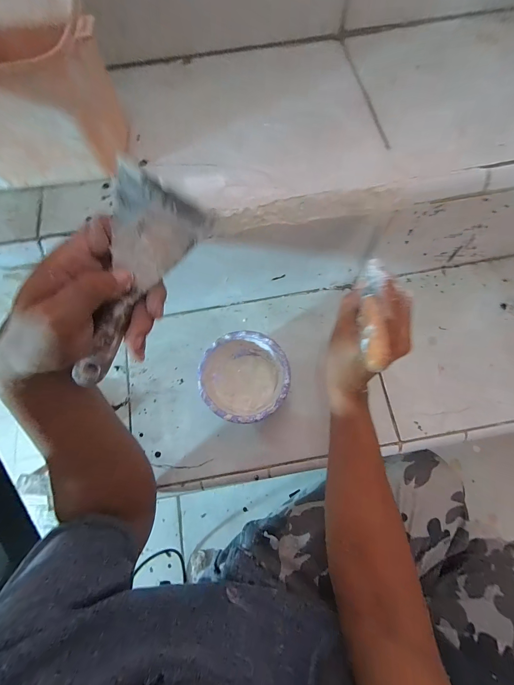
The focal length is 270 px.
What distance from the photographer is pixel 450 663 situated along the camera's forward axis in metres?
0.338

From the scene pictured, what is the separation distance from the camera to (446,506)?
408 mm

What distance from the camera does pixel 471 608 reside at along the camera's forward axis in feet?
1.231

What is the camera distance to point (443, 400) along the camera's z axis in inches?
17.02

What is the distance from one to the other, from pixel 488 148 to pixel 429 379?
31.1 centimetres

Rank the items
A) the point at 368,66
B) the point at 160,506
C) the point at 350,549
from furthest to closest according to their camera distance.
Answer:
1. the point at 160,506
2. the point at 368,66
3. the point at 350,549

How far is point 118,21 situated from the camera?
339mm

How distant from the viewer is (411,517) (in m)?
0.405

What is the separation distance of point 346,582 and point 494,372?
383mm

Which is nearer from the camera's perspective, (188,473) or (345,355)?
(345,355)

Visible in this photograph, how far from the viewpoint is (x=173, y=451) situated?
0.418 metres

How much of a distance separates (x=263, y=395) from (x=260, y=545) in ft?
0.791

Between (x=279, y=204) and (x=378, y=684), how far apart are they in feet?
1.522

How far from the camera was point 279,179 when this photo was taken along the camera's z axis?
313 mm

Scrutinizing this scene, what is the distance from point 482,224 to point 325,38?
339 millimetres

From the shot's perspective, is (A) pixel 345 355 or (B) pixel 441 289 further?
(B) pixel 441 289

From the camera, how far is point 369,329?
0.851 feet

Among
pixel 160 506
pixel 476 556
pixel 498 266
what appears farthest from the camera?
pixel 160 506

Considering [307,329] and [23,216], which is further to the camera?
[307,329]

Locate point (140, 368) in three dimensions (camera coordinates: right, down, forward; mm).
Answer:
(-192, 42, 453)

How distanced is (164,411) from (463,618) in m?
0.503

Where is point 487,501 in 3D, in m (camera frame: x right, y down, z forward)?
(0.460, 0.316, 0.548)

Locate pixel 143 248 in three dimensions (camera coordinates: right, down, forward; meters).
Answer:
(-0.086, -0.071, 0.207)
